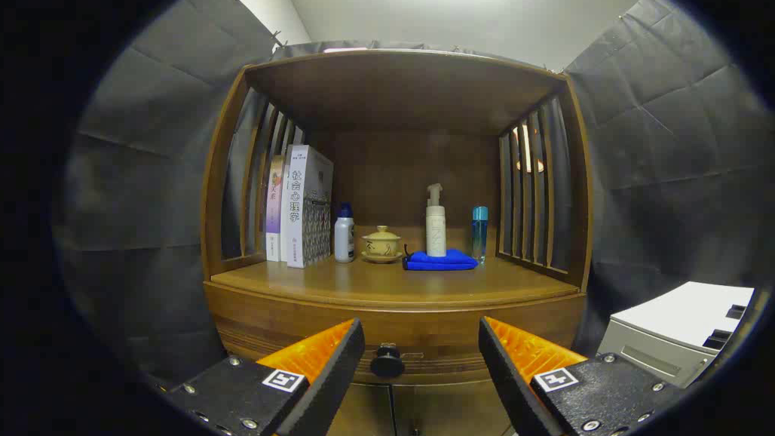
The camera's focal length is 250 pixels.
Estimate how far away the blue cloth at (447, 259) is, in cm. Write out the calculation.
True size ≈ 13.2 cm
Edge pixels: (404, 259), (474, 259)
Size in pixels = 474 - 404 = 70 px
Depth = focal length · true size / size in pixels = 250 · 13.2 / 70 = 47.1 cm
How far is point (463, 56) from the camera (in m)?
0.283
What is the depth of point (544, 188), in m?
0.388
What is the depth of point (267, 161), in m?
0.408
